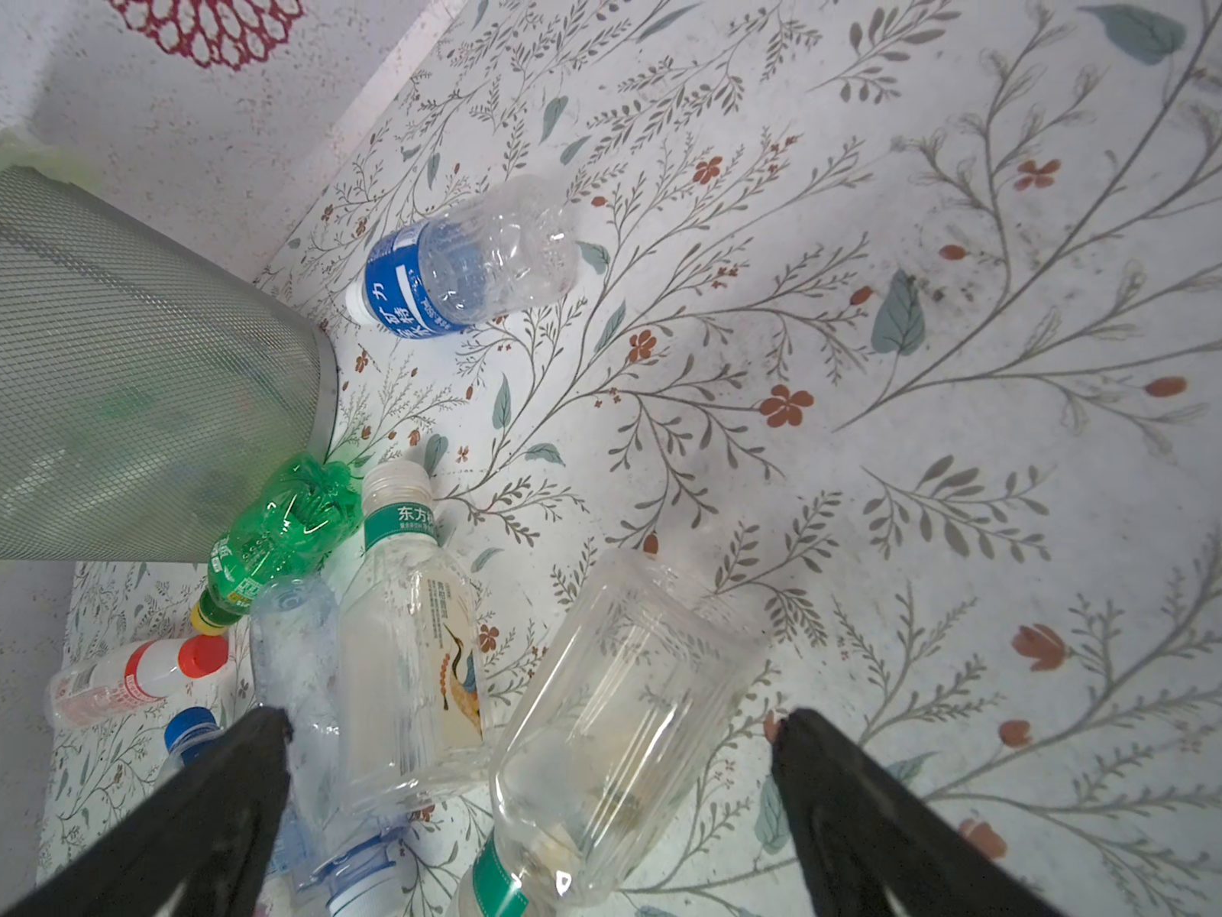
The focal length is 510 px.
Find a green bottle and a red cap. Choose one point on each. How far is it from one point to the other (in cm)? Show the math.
Green bottle: pixel (289, 529), depth: about 33.8 cm
Red cap: pixel (202, 651), depth: about 41.2 cm
Offset across the image: about 14.7 cm
Depth offset = 41.2 - 33.8 = 7.4 cm
Distance = sqrt(offset across the image^2 + depth offset^2) = sqrt(14.7^2 + 7.4^2) = 16.5 cm
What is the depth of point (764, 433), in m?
0.217
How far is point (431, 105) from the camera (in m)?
0.442
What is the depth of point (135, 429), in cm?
31.4
